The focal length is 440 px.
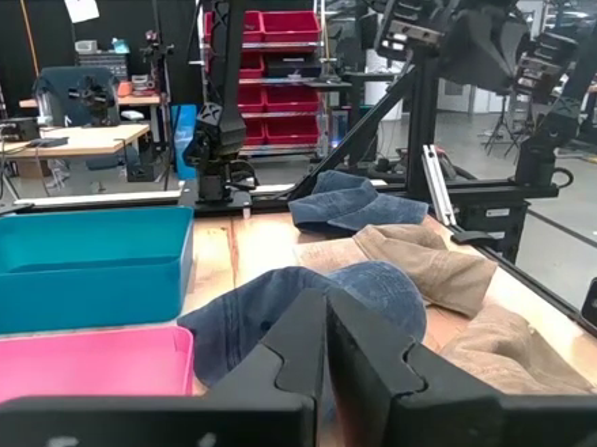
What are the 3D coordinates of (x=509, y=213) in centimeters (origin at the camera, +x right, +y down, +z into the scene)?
(40.7, -1.8, 86.3)

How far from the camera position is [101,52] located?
11.503 ft

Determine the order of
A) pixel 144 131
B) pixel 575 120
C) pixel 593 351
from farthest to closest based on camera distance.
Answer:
pixel 144 131 → pixel 575 120 → pixel 593 351

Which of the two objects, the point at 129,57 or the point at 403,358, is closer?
the point at 403,358

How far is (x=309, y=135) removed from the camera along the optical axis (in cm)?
386.2

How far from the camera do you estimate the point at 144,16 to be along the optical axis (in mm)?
3529

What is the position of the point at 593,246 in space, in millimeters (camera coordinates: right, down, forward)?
(1669, 132, 2521)

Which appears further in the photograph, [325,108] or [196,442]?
[325,108]

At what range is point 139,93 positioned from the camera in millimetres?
3521

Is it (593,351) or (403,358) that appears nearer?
(403,358)

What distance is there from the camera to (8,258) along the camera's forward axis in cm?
58.0

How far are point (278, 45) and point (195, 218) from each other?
10.118 ft

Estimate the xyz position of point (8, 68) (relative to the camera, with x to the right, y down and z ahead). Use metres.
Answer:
(-2.366, -1.265, 3.519)

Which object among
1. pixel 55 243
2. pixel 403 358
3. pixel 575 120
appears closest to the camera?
pixel 403 358

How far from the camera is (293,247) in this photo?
644 mm

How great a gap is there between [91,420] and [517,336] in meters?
0.36

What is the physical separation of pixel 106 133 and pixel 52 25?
2.07 metres

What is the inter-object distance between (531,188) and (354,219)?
1.373 feet

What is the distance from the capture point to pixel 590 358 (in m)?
0.41

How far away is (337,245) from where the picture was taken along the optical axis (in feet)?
1.72

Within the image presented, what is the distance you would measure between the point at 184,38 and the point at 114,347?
12.358ft

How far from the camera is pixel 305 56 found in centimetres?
361.2

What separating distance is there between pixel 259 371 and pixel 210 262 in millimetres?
548
